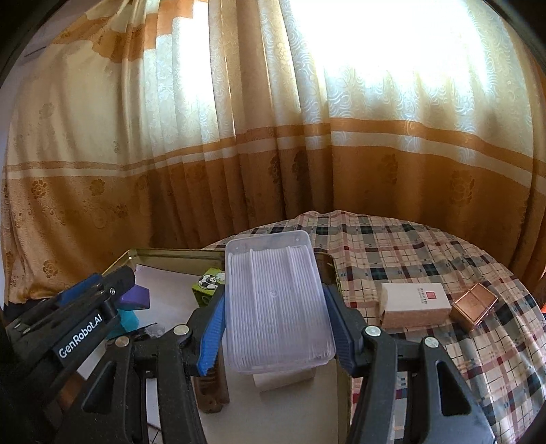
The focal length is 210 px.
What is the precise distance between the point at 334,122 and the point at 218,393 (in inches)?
19.39

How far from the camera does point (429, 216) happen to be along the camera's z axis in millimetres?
393

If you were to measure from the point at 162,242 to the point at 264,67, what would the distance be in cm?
103.9

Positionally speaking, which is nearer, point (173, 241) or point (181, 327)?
point (181, 327)

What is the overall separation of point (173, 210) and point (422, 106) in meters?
1.130

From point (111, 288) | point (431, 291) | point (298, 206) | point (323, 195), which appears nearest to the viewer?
point (111, 288)

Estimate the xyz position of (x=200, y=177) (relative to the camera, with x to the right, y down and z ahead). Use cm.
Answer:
(-29.7, -23.2, 77.9)

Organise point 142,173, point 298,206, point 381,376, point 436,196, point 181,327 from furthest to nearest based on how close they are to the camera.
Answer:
point 142,173 → point 298,206 → point 436,196 → point 181,327 → point 381,376

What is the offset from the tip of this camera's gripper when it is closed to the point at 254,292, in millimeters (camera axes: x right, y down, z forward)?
(-12, -7, -22)

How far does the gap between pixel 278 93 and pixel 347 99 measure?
18.7cm

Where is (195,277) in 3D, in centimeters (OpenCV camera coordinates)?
(-10.7, 5.6, 26.1)

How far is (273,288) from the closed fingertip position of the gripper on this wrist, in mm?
23

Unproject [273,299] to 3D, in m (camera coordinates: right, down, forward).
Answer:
(-0.001, 0.033, 0.104)

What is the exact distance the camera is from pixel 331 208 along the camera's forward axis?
525 mm

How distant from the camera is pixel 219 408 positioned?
0.372ft

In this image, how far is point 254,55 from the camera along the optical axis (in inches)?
15.81

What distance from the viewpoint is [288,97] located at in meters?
0.456

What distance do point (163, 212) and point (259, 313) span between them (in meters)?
1.145

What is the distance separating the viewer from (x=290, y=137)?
0.510m

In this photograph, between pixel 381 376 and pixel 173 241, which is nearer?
pixel 381 376

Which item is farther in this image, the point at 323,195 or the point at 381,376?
the point at 323,195

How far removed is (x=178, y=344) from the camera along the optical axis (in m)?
0.064

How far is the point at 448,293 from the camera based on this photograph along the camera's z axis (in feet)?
0.618

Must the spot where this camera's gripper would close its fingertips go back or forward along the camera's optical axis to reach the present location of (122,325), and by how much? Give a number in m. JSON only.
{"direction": "forward", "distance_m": 0.028}

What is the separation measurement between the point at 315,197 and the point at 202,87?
0.556m

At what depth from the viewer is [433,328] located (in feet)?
0.511

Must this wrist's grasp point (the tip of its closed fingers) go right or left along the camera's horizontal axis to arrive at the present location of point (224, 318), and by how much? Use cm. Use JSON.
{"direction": "left", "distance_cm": 2.7}
